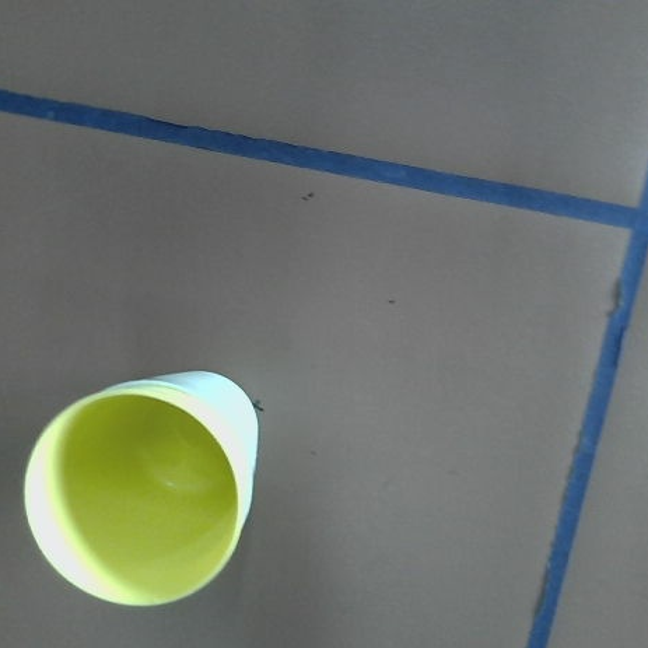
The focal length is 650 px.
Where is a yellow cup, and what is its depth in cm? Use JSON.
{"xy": [139, 475], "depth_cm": 30.4}
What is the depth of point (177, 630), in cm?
33.8
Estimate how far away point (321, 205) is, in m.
0.310
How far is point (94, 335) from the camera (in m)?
0.320
